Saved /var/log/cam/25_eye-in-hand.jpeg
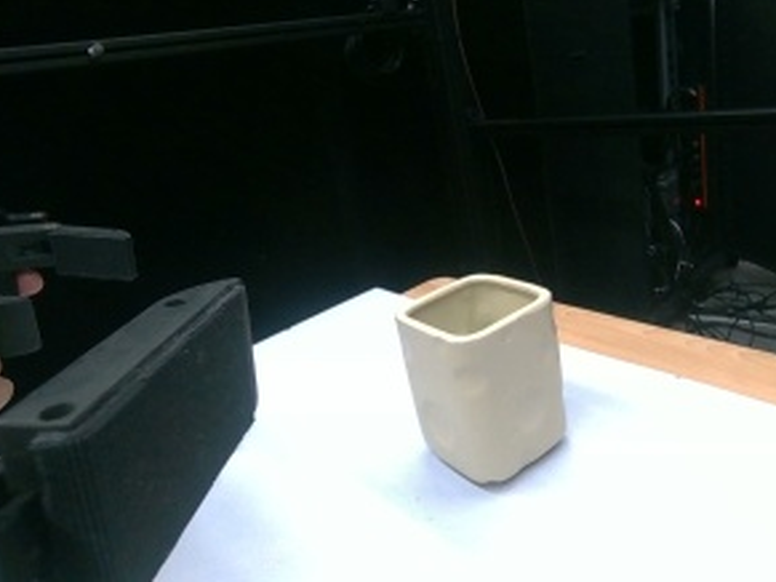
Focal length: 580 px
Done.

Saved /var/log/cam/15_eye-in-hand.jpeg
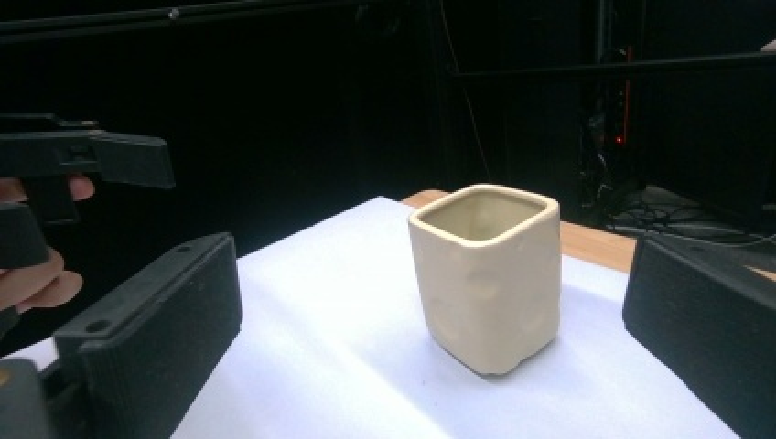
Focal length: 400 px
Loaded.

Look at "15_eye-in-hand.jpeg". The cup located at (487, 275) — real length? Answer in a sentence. At full length, the cup located at (487, 275) measures close to 5.3 inches.
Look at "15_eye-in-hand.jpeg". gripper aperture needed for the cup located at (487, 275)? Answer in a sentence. The width of the cup located at (487, 275) is 3.8 inches.
